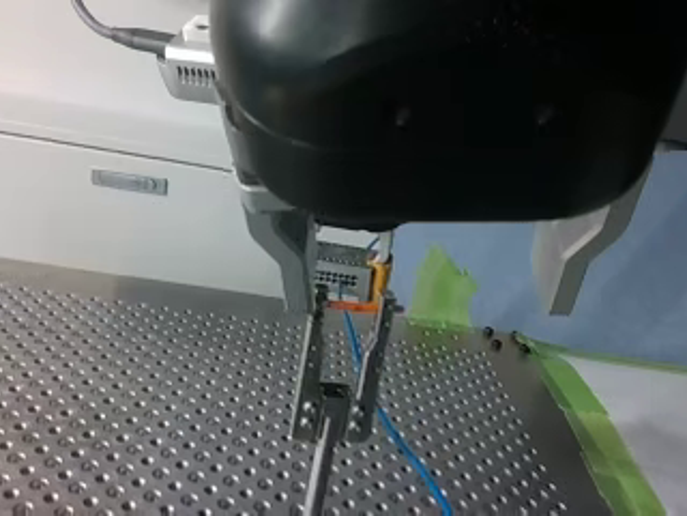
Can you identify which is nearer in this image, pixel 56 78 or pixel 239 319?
pixel 239 319

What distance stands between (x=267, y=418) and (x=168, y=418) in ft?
0.214

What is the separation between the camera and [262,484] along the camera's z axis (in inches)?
15.36

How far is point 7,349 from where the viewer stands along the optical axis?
0.487 metres

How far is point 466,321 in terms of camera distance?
68.9 centimetres

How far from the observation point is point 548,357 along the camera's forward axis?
0.639m

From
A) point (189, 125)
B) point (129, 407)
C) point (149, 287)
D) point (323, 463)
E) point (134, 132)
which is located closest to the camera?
point (323, 463)

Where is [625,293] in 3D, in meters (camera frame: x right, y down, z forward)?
(0.386, 0.048, 0.876)

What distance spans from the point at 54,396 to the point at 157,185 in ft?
2.253

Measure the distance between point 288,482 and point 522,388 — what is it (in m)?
0.259

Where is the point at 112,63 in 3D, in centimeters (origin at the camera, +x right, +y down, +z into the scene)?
(-42.8, -36.1, 125.4)

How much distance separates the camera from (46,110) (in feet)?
3.888

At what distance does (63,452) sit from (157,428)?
0.057 meters

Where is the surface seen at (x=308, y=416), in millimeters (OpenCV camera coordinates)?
(-14, 61, 253)

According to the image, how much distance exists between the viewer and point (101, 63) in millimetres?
1254

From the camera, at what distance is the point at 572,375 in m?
0.610

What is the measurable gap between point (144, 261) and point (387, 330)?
94.6cm

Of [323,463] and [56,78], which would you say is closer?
[323,463]

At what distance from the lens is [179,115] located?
1.307m

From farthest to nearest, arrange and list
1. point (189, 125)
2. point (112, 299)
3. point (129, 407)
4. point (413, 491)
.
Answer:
point (189, 125), point (112, 299), point (129, 407), point (413, 491)

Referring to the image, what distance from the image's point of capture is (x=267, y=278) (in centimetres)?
114.2

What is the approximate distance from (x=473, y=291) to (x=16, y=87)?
99.7 cm
